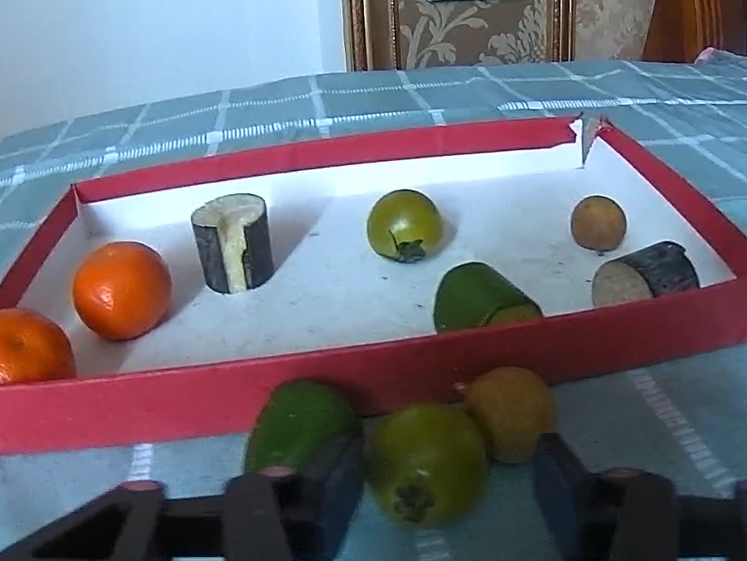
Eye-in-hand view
**In pixel coordinates where y counts downward from the top row, which of the green chunk near 482,301 or the brown fruit near 511,421 has the smaller y value?
Options: the green chunk | the brown fruit**
the green chunk

**Suppose someone stood far beyond both objects, looking straight back toward the camera. Which would be farther from them, the brown ball near 598,222 or the brown fruit near 511,421?
Options: the brown fruit | the brown ball**
the brown fruit

**If you average the pixel positions of the green chunk near 482,301 and the brown ball near 598,222, is the result to the right or left of the brown ball near 598,222?
Options: left | right**
left

